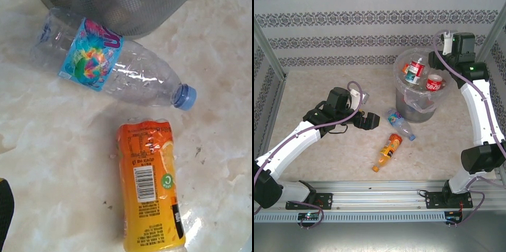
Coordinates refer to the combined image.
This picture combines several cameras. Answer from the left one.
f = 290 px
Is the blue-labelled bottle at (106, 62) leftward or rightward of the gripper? left
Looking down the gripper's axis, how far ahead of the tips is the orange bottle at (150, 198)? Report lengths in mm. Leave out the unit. 133
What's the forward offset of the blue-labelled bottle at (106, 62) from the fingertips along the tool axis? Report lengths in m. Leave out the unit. 0.210
